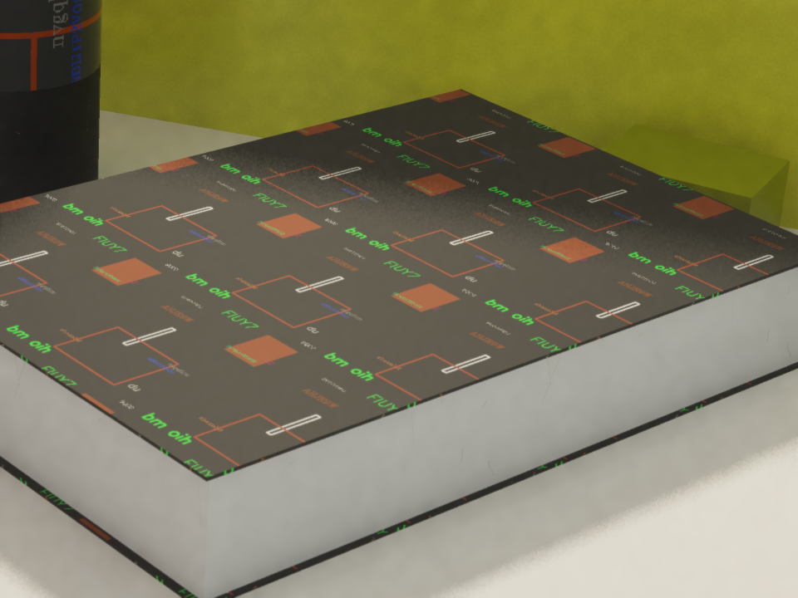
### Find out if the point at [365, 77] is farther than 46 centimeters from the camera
yes

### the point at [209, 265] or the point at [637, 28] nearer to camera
the point at [209, 265]

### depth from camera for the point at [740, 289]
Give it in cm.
61.1 centimeters

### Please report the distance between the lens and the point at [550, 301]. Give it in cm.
58.9 centimeters

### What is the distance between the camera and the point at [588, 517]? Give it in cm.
56.0 centimeters

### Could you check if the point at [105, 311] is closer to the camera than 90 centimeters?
yes

